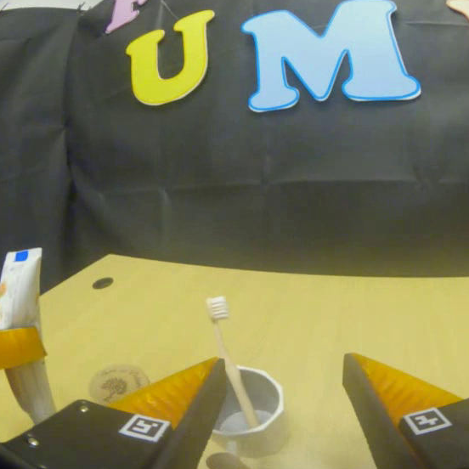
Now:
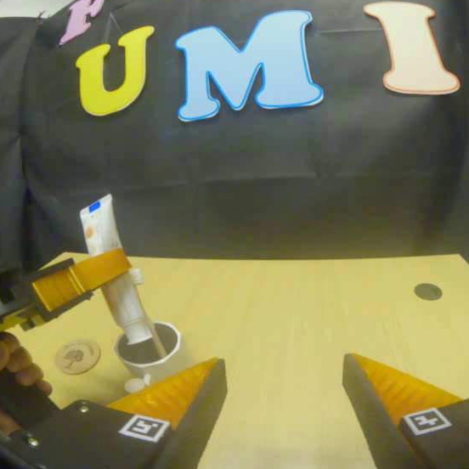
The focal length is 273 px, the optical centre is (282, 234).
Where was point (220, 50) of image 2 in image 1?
[296, 35]
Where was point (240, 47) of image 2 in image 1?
[319, 32]
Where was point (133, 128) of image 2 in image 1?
[195, 119]
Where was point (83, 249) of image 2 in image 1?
[133, 252]
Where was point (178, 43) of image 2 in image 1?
[245, 27]
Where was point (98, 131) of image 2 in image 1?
[153, 122]
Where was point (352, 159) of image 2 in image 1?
[454, 163]
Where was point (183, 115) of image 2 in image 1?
[255, 104]
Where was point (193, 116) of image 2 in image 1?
[267, 106]
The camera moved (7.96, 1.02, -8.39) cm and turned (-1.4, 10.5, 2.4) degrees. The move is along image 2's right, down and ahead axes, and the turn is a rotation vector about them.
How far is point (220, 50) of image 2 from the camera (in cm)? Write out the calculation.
Match in image 1: (296, 35)
Lens distortion: too large to triangulate
Depth ≈ 49.4 cm
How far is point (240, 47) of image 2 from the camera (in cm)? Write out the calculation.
Match in image 1: (319, 32)
Lens distortion: too large to triangulate
Depth ≈ 48.5 cm
